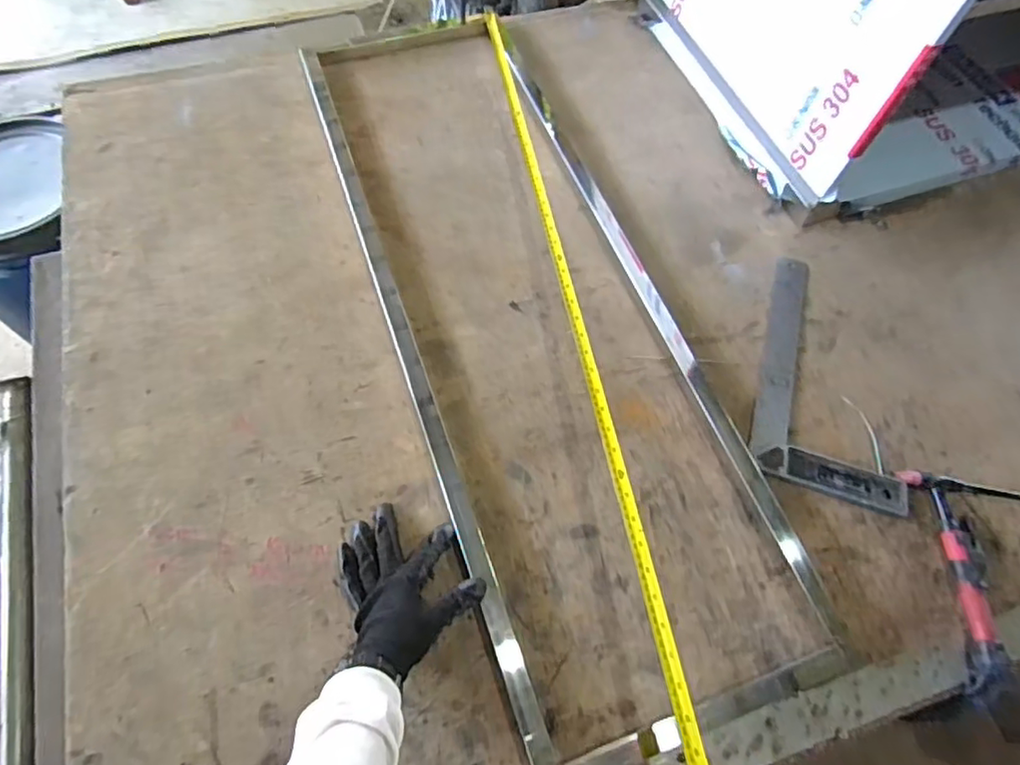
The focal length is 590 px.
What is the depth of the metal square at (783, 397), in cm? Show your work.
Endpoints: (779, 259), (898, 519)
Actual size: about 38.4 cm
Size in pixels = sqrt((898 - 779)^2 + (519 - 259)^2) = 286 px
Depth = focal length * actual size / size in pixels = 590 * 38.4 / 286 = 79.2 cm
